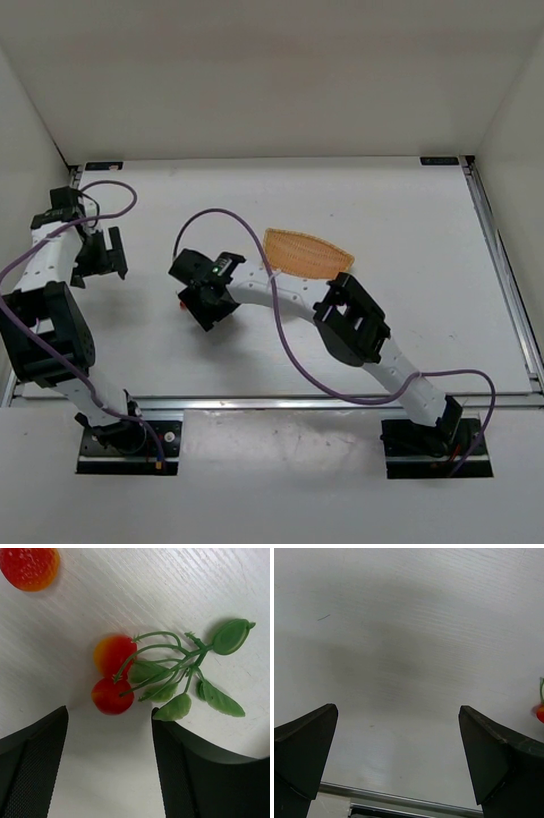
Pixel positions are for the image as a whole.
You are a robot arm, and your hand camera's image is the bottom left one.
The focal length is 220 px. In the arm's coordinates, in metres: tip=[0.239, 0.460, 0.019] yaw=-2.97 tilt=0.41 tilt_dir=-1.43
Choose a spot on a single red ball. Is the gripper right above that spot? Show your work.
Single red ball: at (28, 567)
Spot straight below the gripper: (109, 710)
Offset right in the image ≈ -0.034 m
Offset up in the image ≈ 0.085 m
Image right, in the arm's axes = (cos(yaw), sin(yaw)) = (cos(-2.97), sin(-2.97)) = (-0.985, -0.171)
Image up, in the arm's axes = (-sin(yaw), cos(yaw)) = (0.171, -0.985)
Move = offset right × image right + offset up × image up = -0.034 × (-0.985, -0.171) + 0.085 × (0.171, -0.985) = (0.048, -0.078) m
Goal = tip + move = (0.239, 0.460) + (0.048, -0.078) = (0.287, 0.382) m
Distance to move = √(0.048² + (-0.078)²) = 0.092 m
Lined up (within 0.02 m)? 0.092 ≥ 0.02, so no
